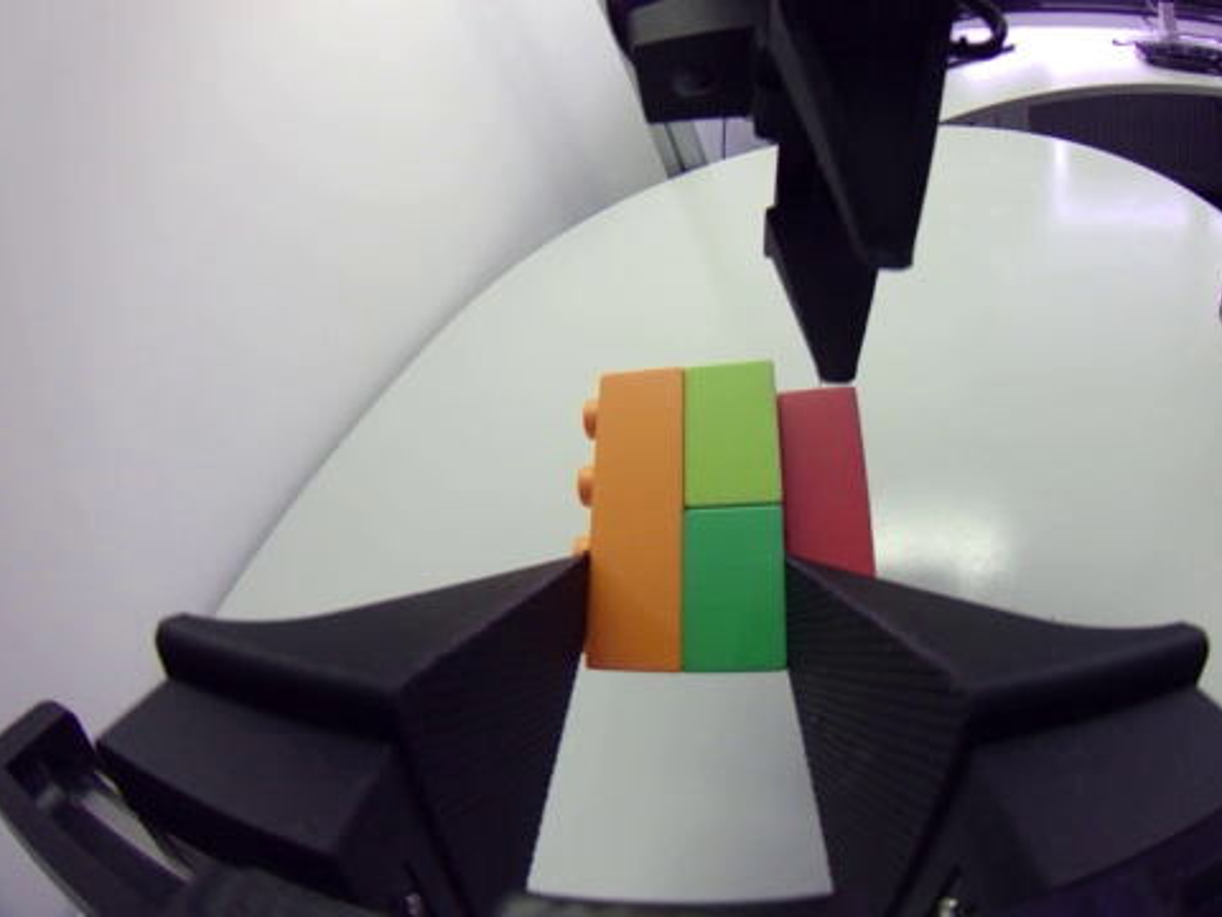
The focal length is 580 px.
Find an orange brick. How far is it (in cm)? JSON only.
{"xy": [635, 594], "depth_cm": 10.0}
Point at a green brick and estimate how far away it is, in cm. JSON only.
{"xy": [737, 533], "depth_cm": 10.3}
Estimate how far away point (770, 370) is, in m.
0.116
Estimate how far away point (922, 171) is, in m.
0.114
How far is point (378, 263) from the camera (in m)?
0.673
